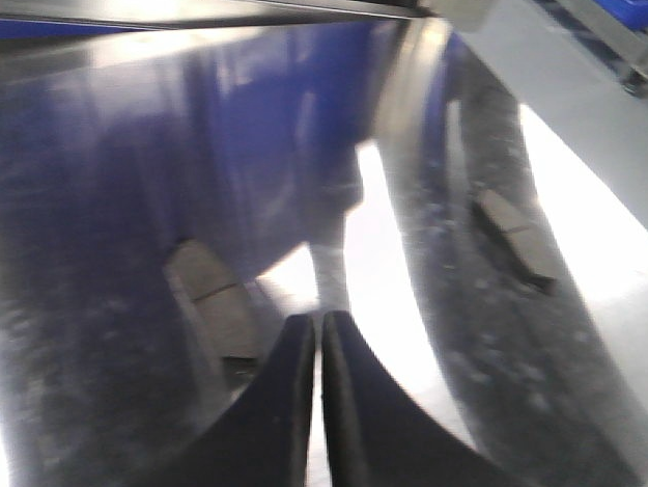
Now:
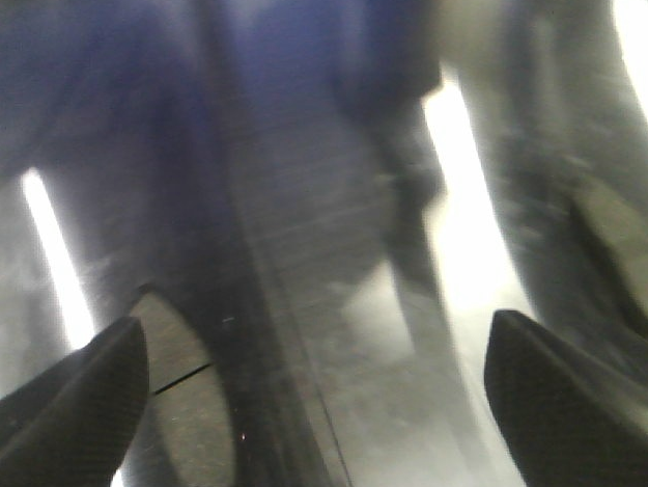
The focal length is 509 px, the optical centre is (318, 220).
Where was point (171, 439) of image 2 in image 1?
[208, 327]
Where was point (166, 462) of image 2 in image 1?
[205, 341]
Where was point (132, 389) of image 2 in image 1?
on the gripper
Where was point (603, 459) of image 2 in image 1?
on the gripper
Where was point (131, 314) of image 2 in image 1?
[176, 250]
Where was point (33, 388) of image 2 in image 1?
on the gripper
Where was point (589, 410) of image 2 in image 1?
on the gripper
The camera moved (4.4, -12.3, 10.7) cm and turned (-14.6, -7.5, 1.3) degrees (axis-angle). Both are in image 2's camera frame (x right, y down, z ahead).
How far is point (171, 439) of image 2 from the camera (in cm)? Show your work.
Match in image 1: (208, 327)
Lens distortion: small
With the camera's turn undone = (208, 327) rotated by (14.6, 7.5, -1.3) degrees = (279, 196)
Shift in y = 196 - 439 = -243 px
Pixels from centre = 196 - 220 = -24 px
Depth = (focal length · move down - pixels from centre · move ahead) / shift = (509 · (-12.3) - (-24) · 10.7) / (-243) = (-6260.7 - (-256.8)) / (-243) = -6003.9 / (-243) = 24.7 cm
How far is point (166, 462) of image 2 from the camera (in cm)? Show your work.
Match in image 1: (205, 341)
Lens distortion: small
With the camera's turn undone = (205, 341) rotated by (14.6, 7.5, -1.3) degrees = (277, 210)
Shift in y = 210 - 462 = -252 px
Pixels from centre = 210 - 220 = -10 px
Depth = (focal length · move down - pixels from centre · move ahead) / shift = (509 · (-12.3) - (-10) · 10.7) / (-252) = (-6260.7 - (-107)) / (-252) = -6153.7 / (-252) = 24.4 cm
